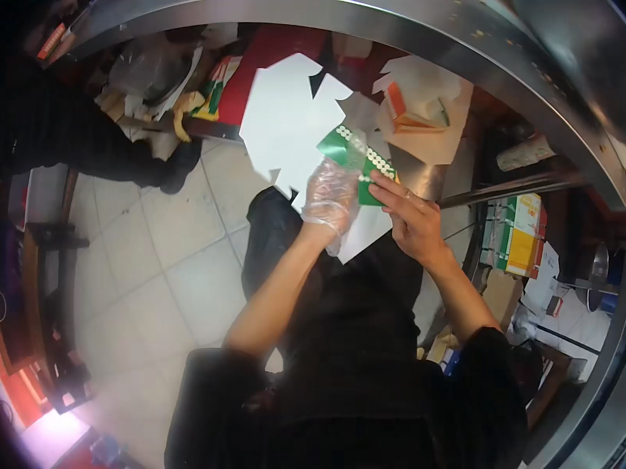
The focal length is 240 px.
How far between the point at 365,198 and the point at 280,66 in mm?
246

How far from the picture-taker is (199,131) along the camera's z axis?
2.755ft

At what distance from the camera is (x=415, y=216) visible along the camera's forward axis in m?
0.292

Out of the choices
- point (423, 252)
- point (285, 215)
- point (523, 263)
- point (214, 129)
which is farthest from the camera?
point (214, 129)

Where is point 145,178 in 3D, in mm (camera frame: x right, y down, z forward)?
(-740, -252, 851)

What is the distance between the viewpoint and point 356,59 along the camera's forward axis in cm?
72.7

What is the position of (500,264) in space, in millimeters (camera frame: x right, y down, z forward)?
(657, 99, 657)

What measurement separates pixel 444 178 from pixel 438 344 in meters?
0.668

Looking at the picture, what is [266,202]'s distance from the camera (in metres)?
0.530

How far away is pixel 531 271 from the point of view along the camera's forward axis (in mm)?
629

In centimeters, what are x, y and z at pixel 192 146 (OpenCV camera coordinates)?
(-49.4, -35.8, 84.8)

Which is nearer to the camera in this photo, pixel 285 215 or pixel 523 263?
pixel 285 215

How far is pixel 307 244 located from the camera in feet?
1.128

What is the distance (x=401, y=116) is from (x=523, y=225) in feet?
2.017

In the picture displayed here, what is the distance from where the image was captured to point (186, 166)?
34.31 inches

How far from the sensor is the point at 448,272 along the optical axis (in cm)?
32.9

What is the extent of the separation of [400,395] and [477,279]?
0.545m

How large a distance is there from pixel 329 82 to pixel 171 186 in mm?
874

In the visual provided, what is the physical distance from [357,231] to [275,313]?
7.70 inches

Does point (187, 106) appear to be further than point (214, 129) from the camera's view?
No

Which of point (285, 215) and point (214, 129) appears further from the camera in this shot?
point (214, 129)

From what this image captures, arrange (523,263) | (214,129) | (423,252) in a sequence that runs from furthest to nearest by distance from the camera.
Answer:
(214,129)
(523,263)
(423,252)

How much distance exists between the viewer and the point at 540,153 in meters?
0.490
